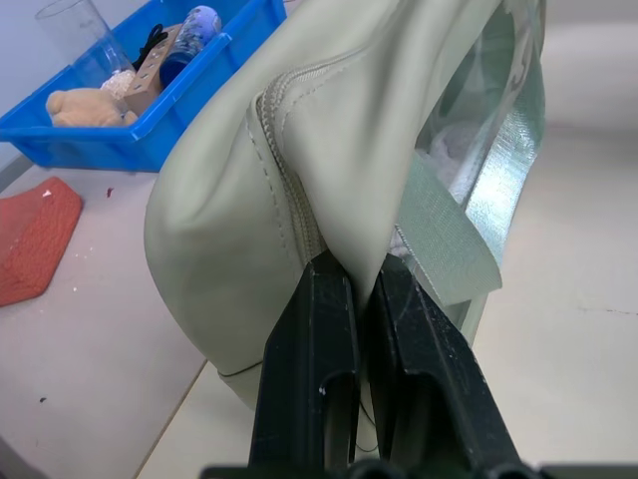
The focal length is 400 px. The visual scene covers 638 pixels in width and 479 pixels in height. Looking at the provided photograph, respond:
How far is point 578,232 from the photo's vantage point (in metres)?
0.229

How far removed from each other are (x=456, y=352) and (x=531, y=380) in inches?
6.18

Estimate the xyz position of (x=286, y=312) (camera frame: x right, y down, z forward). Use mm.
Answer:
(-6, 13, 71)

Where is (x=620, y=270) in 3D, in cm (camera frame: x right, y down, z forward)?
(16.3, 1.6, 21.0)

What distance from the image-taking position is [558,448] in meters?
0.167

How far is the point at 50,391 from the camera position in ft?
0.868

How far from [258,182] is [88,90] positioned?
17.12 inches

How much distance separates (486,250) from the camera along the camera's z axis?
0.442ft

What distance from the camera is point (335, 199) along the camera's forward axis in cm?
7.8

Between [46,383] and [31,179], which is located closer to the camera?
[46,383]

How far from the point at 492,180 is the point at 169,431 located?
0.731ft

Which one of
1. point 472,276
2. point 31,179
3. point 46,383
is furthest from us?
point 31,179

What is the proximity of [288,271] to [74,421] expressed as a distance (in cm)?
23.1

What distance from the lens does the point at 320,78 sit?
87mm

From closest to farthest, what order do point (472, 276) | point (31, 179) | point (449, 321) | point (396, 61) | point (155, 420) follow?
point (449, 321)
point (396, 61)
point (472, 276)
point (155, 420)
point (31, 179)

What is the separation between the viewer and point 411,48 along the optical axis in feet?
0.291

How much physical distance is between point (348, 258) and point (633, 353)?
0.603 ft

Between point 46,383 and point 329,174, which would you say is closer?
point 329,174

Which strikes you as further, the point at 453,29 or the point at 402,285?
the point at 453,29

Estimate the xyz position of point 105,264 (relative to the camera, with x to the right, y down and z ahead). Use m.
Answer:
(-0.183, 0.020, 0.335)

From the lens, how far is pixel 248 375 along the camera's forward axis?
0.421 ft

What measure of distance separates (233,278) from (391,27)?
0.075 m

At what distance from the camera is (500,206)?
199 mm
